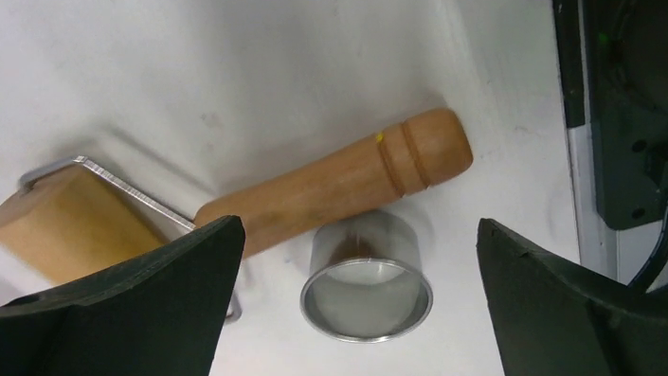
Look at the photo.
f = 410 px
(1) Scanning upward from the bottom edge of the image, which of the wooden roller or the wooden handle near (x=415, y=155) do you hit last?
Solution: the wooden handle
(2) To set a cup at the far left of the pair in the image, next to which object should it go, the wooden roller or the wooden handle?
Solution: the wooden roller
(3) If the gripper were lined up over the wooden handle but meant to reach the wooden roller, which way should it shift in the image, left or right?
Solution: left
(4) If the gripper ignored the item closer to the image's top edge, which of the wooden handle or the wooden roller would it pick?
Solution: the wooden roller
